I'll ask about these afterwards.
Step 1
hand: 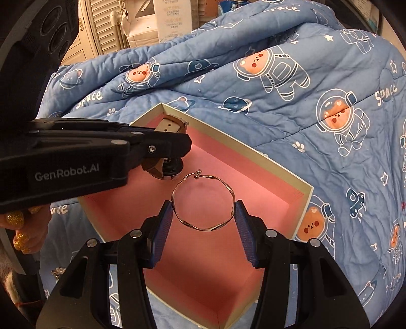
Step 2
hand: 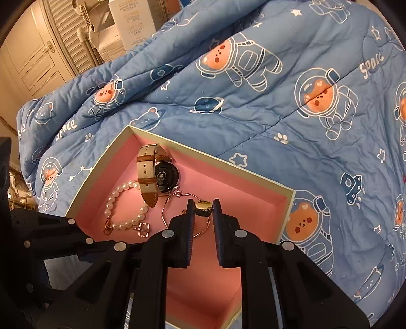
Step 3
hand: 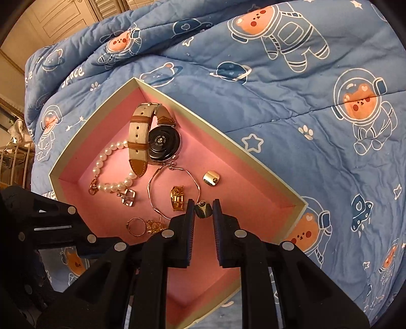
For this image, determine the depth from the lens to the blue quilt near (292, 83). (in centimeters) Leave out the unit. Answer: 14.0
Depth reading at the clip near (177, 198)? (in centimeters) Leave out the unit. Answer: 13.6
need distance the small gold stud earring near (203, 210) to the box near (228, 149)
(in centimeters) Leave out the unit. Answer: 5.1
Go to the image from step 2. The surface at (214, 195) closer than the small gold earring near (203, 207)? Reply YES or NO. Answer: NO
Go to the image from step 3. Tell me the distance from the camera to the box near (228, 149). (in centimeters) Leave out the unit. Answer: 12.0
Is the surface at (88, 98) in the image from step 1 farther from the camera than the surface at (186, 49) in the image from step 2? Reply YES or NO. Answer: YES
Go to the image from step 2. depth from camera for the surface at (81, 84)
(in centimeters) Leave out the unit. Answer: 19.8
